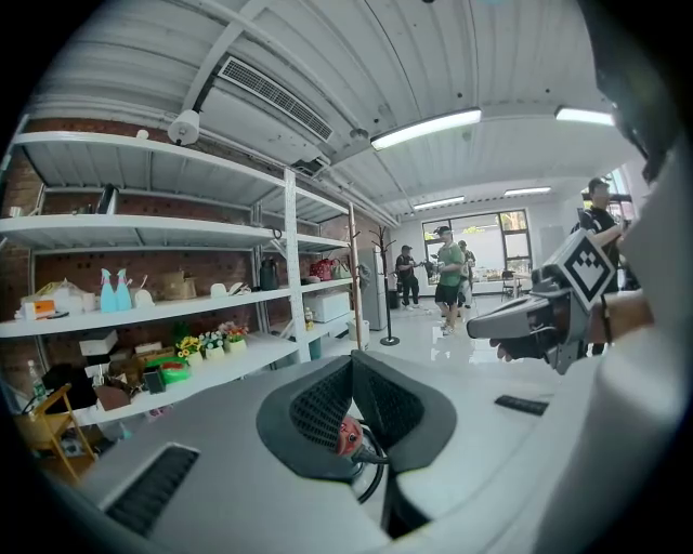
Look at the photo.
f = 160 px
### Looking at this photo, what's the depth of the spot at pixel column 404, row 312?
3800 mm

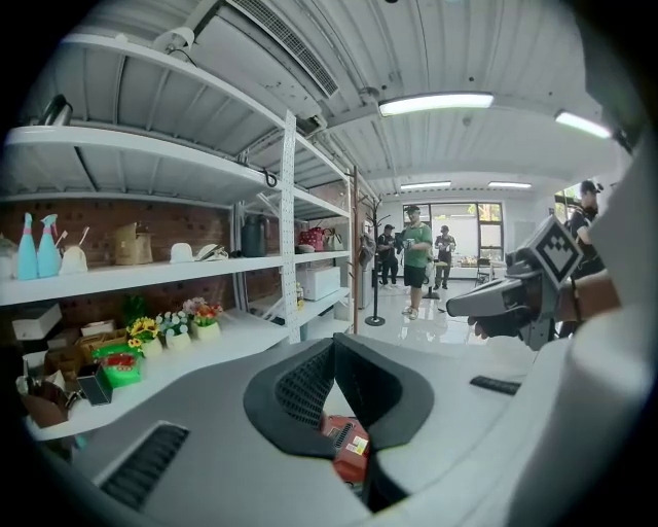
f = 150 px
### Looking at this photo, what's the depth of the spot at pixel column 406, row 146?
2277 mm

